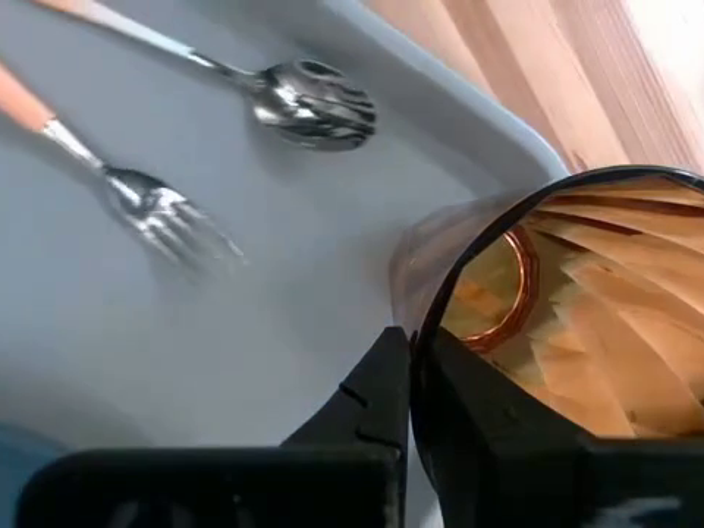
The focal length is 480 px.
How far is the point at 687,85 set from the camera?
0.783 ft

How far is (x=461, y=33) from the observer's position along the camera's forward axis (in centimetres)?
21.2

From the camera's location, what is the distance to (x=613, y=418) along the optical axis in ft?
0.418

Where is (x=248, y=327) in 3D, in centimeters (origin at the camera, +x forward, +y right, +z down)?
(21.8, -4.7, 2.9)

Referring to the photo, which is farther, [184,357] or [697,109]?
[697,109]

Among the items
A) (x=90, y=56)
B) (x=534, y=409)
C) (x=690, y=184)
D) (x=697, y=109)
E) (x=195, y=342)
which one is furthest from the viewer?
(x=697, y=109)

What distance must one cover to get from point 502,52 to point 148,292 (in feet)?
0.629

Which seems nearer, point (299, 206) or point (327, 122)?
point (327, 122)

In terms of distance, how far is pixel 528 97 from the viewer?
0.735ft

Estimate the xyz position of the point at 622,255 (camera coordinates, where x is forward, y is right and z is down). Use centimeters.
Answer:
(13.5, 7.9, -0.2)

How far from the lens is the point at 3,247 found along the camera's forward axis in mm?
193

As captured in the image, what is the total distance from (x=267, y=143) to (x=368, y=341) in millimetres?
102

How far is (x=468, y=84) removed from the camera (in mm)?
211

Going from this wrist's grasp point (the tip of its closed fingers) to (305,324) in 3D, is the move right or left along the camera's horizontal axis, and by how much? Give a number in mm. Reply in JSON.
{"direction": "left", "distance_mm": 36}

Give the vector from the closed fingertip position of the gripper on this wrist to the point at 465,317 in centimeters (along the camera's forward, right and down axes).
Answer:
(5.2, 2.4, 0.0)

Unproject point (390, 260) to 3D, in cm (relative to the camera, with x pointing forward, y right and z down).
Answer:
(22.5, 1.9, -0.2)

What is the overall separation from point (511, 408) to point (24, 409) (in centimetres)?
21.8

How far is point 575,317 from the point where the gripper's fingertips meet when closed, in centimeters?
6.3

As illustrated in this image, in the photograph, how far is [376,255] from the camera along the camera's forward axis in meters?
0.223

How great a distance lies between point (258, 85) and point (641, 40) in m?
0.189

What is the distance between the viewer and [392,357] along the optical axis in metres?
0.086

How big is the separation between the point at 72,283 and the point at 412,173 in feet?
0.499

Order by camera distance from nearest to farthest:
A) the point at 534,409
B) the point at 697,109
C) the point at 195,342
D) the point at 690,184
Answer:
the point at 534,409 → the point at 690,184 → the point at 195,342 → the point at 697,109

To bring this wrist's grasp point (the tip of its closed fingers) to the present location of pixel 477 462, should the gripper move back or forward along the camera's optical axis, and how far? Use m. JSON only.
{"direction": "back", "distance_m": 0.048}

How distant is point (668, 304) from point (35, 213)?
0.226 m

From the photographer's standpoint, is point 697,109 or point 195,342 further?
point 697,109

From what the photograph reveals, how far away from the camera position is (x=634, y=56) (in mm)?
230
